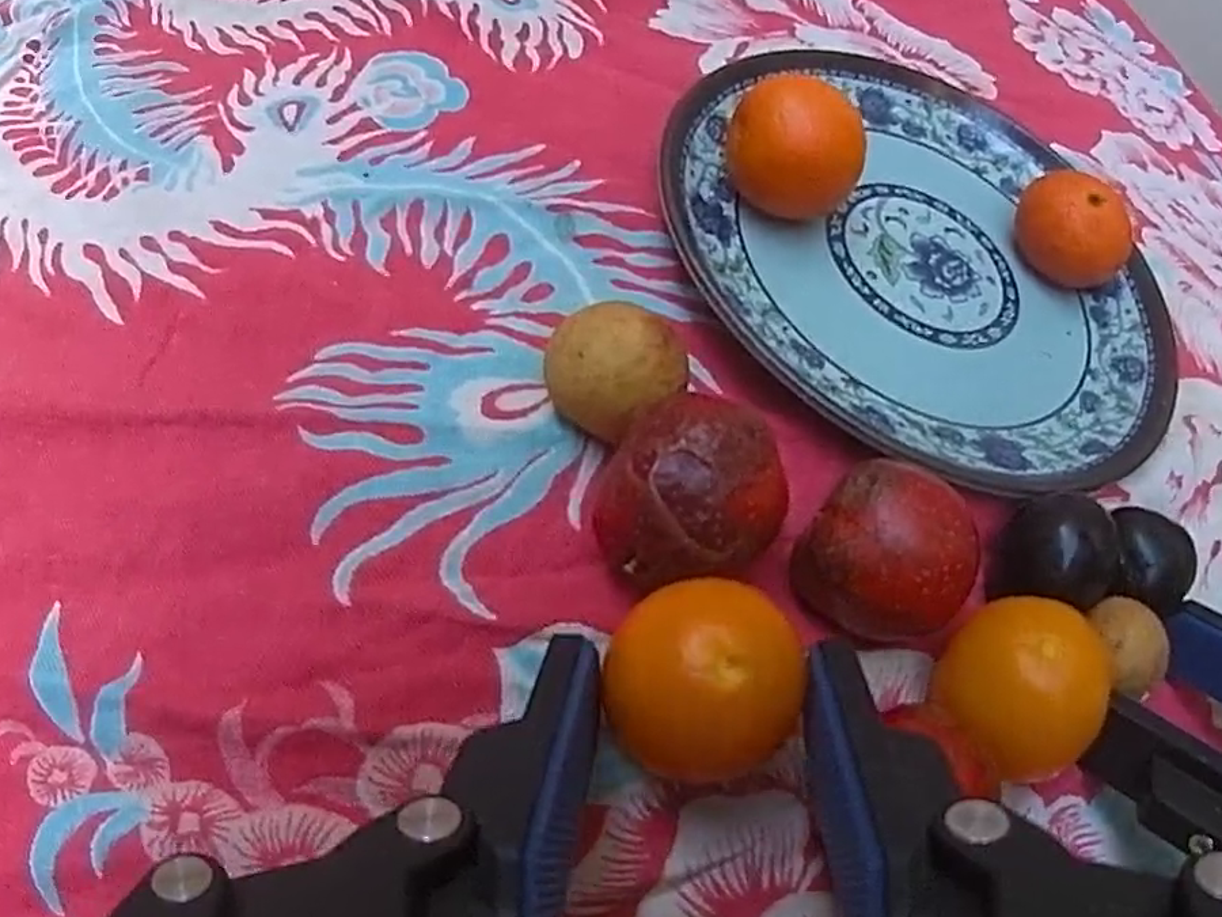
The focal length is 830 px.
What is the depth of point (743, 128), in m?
0.180
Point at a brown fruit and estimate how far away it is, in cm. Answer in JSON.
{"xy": [885, 560], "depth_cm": 13.4}
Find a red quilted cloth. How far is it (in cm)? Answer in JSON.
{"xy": [177, 485], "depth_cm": 13.0}
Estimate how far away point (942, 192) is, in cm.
22.7
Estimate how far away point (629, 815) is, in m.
0.125
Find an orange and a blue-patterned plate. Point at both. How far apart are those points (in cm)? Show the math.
Orange: at (705, 670), depth: about 11.3 cm
Blue-patterned plate: at (902, 314), depth: about 19.5 cm
Offset across the image: about 8.0 cm
Depth offset = 19.5 - 11.3 = 8.2 cm
Distance = sqrt(offset across the image^2 + depth offset^2) = sqrt(8.0^2 + 8.2^2) = 11.5 cm
